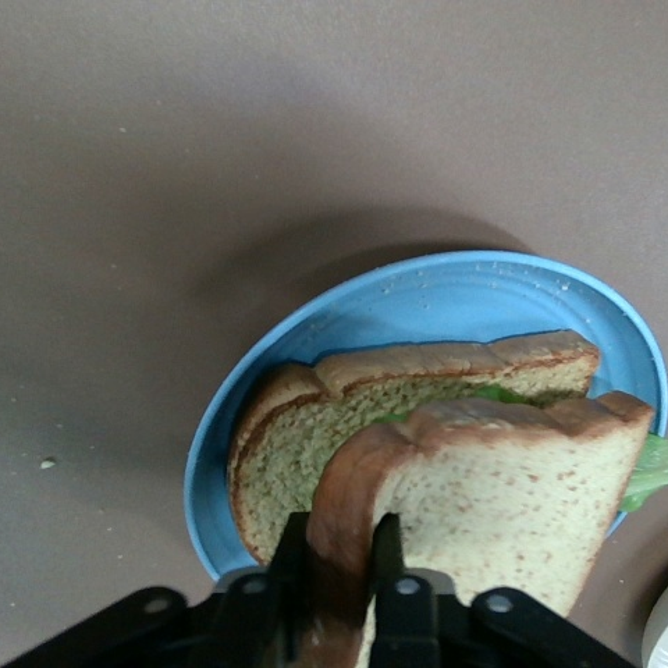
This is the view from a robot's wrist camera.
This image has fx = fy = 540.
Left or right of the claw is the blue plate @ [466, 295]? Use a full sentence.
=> The side of the gripper that the blue plate @ [466, 295] is on is the right.
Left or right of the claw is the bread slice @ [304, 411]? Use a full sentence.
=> The side of the gripper that the bread slice @ [304, 411] is on is the left.
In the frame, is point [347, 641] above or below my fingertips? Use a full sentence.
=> Point [347, 641] appears below the fingertips in the frame.
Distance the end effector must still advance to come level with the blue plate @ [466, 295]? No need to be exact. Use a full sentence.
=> Looking down the gripper's axis, the fingertips are behind the blue plate @ [466, 295] by 4 cm.
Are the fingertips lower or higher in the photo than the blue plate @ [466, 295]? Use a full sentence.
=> The fingertips are lower in the photo.
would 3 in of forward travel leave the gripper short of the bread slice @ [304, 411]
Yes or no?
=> no
